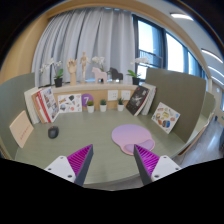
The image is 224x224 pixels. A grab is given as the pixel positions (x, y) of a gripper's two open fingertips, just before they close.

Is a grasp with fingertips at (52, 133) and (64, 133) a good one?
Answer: No

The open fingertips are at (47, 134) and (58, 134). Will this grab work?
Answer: Yes

